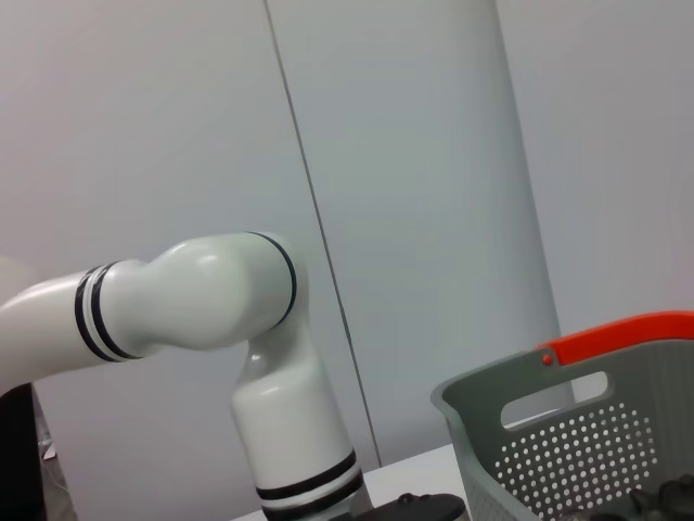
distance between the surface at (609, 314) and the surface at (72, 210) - 25 inches
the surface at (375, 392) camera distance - 35 inches
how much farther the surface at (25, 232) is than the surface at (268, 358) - 13 inches
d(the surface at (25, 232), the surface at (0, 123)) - 5 inches
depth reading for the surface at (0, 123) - 29 inches
